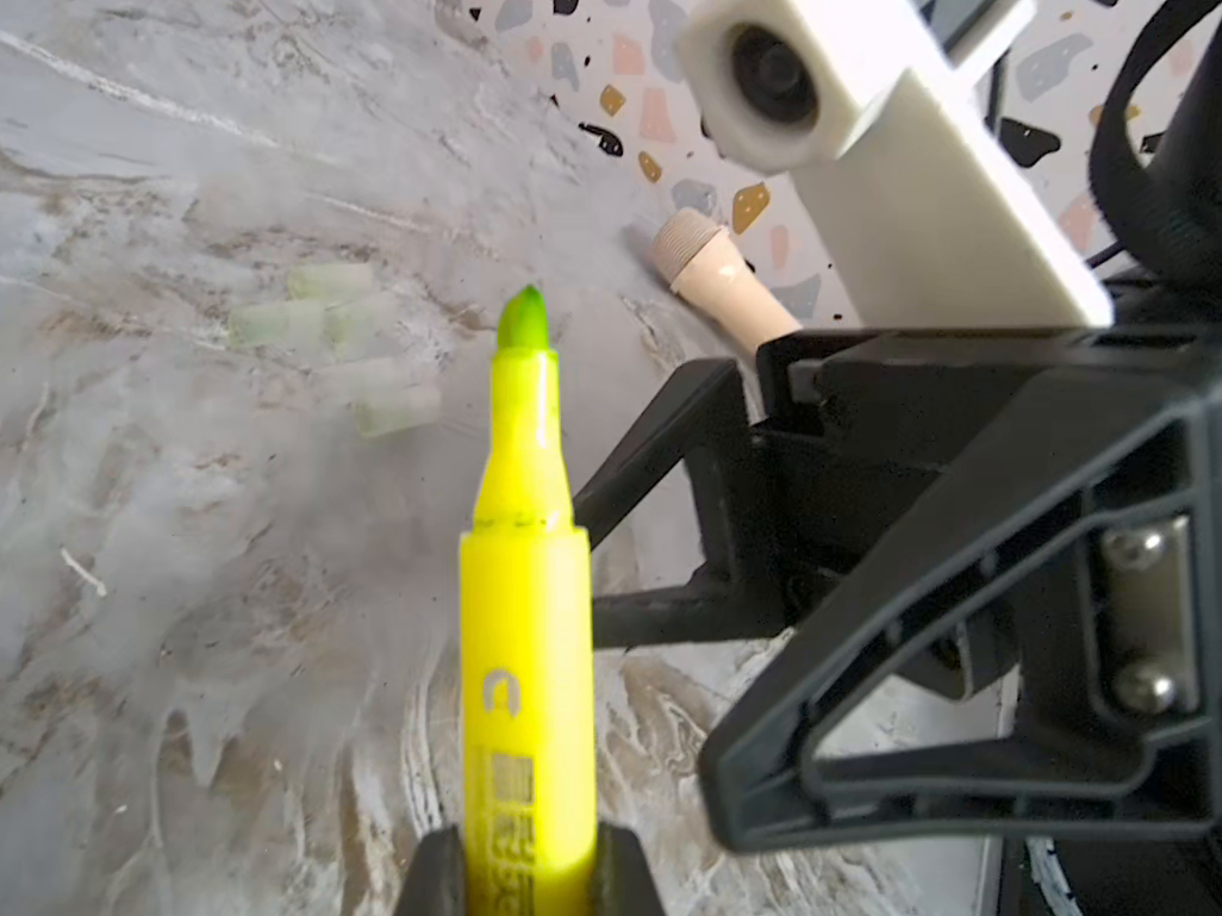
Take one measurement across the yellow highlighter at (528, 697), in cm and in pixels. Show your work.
Physical size ≈ 1.4 cm
Edges: (464, 698), (593, 696)
Apparent size = √((593 − 464)² + (698 − 696)²) = 129 px
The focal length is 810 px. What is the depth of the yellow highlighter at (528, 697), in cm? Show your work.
Depth = focal length × physical size / apparent size = 810 × 1.4 / 129 = 8.8 cm
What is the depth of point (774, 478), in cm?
19.9
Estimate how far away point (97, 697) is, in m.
0.217
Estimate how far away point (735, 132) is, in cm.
15.4
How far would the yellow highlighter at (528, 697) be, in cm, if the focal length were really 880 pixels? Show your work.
Depth = focal length × physical size / apparent size = 880 × 1.4 / 129 = 9.6 cm
